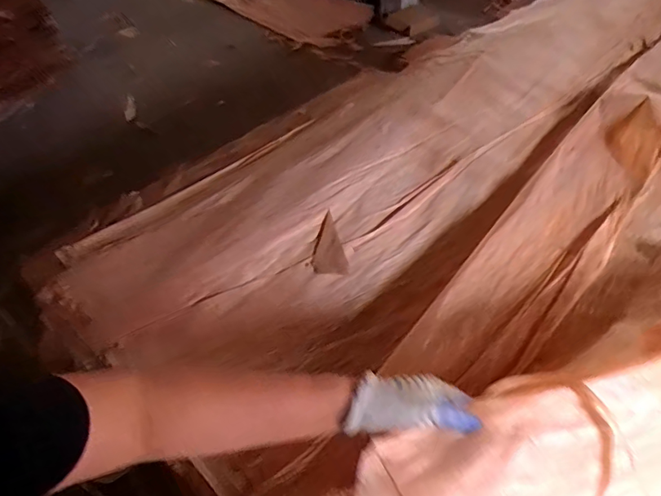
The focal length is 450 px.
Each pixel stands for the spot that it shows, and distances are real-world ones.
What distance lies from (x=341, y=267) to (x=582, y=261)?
1.434 ft

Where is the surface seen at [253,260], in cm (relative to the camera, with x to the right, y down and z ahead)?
(-14.6, 2.3, 85.3)

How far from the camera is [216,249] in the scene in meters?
0.890

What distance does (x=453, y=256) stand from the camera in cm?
84.4

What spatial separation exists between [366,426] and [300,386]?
0.245 feet

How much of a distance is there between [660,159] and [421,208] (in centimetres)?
55.1

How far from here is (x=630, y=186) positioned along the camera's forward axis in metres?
0.947

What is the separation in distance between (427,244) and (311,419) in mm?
537

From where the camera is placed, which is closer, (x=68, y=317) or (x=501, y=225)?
(x=68, y=317)

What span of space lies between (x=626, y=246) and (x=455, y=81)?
2.263 feet

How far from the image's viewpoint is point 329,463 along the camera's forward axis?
555mm

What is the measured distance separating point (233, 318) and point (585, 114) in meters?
0.978

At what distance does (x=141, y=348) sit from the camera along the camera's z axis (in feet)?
2.431

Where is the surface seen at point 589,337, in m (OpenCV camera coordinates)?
(0.410, 0.142, 0.708)

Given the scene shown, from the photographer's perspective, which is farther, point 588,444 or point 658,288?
point 658,288

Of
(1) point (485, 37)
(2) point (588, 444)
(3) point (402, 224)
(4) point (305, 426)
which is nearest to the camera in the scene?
(4) point (305, 426)

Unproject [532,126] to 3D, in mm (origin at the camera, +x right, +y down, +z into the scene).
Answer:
(506, -304, 1120)

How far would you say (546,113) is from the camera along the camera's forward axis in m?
1.168

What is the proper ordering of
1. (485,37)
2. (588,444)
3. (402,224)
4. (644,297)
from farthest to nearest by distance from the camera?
(485,37) > (402,224) > (644,297) > (588,444)

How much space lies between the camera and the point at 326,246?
0.888 metres

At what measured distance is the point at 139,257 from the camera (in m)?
0.921

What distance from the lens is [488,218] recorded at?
0.897 meters
